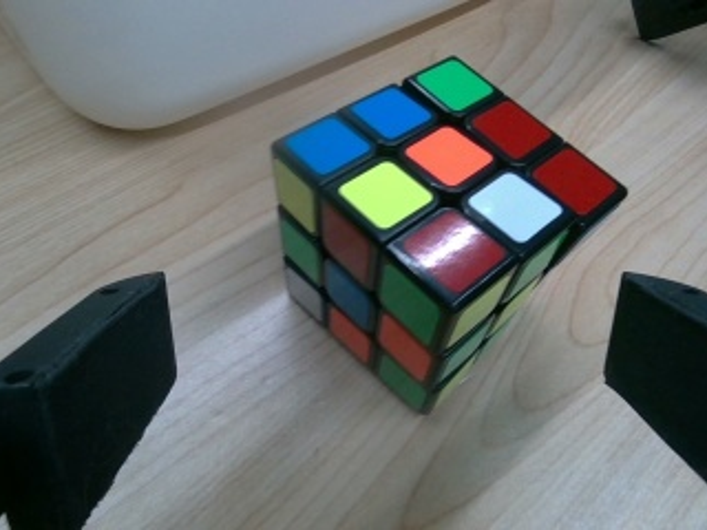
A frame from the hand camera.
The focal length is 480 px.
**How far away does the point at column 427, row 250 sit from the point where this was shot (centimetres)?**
9.3cm

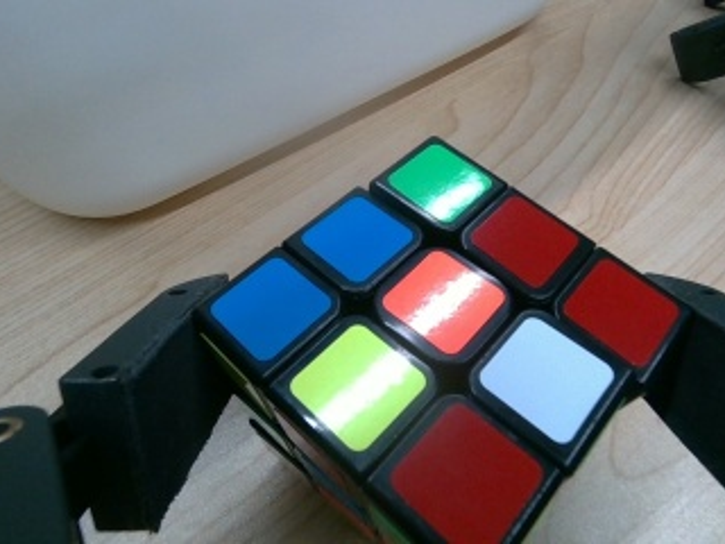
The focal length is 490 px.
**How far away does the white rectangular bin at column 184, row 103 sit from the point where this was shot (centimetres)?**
13.7cm

